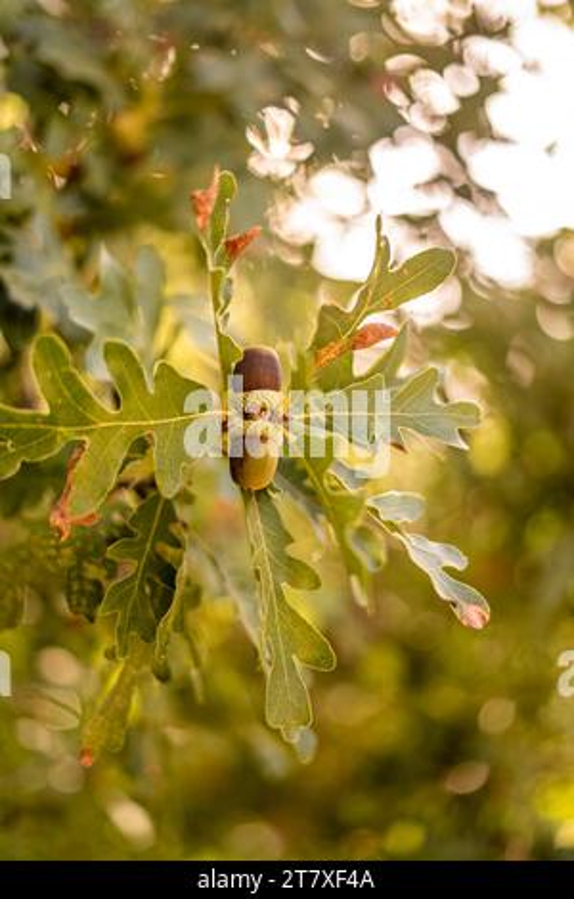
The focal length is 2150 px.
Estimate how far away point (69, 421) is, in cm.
63.0
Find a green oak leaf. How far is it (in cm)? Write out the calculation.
Location: (284, 618)
Opposite edges: (264, 492), (299, 727)
Size in pixels = √((299 − 264)² + (727 − 492)²) = 238 px
Real size ≈ 7.1 cm
Distance = focal length × real size / size in pixels = 2150 × 7.1 / 238 = 64.1 cm
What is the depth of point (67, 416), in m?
0.63
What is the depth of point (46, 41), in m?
0.84
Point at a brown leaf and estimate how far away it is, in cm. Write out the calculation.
Location: (64, 502)
Opposite edges: (64, 540), (77, 448)
Size in pixels = √((77 − 64)² + (540 − 448)²) = 93 px
Real size ≈ 2.8 cm
Distance = focal length × real size / size in pixels = 2150 × 2.8 / 93 = 64.7 cm
